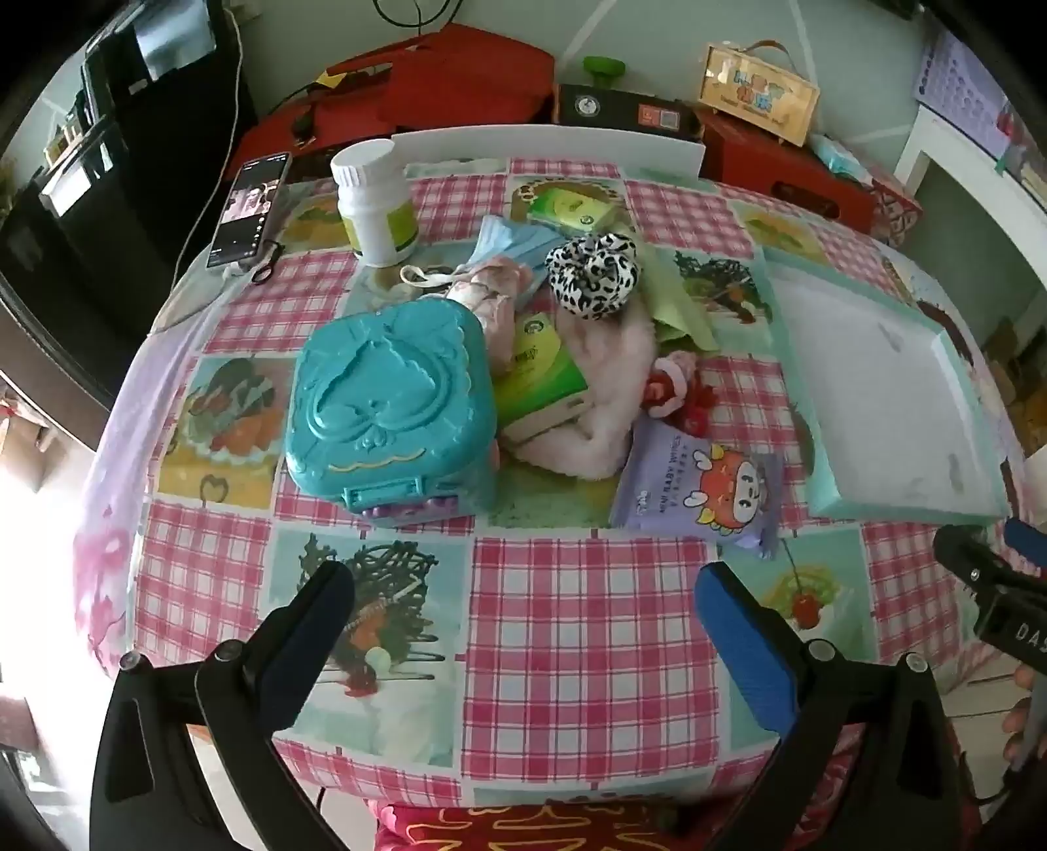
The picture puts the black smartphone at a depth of 302 millimetres.
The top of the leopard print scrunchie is 63 millimetres above the table.
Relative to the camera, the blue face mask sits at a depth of 264 millimetres.
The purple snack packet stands 22 millimetres high.
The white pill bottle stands 95 millimetres high.
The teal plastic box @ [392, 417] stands 85 millimetres high.
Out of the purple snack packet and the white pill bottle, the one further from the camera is the white pill bottle.
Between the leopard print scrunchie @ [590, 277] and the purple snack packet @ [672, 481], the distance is 116 millimetres.
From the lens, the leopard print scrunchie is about 203 millimetres away.
